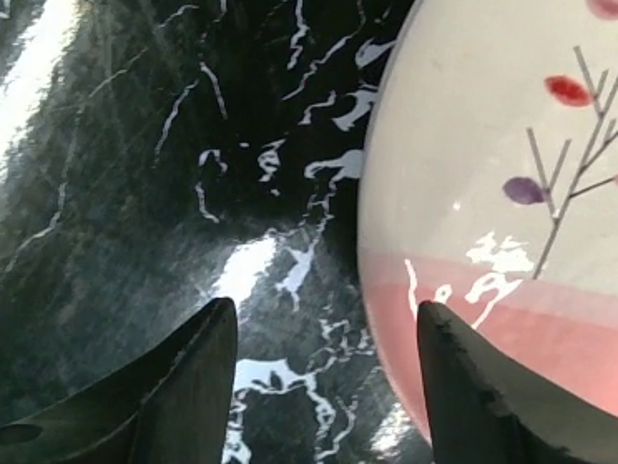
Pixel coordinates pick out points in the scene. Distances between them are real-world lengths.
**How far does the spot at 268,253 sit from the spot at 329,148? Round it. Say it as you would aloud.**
Four centimetres.

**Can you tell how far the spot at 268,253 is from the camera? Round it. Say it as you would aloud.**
Twenty-one centimetres.

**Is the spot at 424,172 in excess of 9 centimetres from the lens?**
Yes.

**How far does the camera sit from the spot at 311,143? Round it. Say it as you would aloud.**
Twenty centimetres.

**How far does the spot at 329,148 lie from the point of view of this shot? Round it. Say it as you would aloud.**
Twenty centimetres.

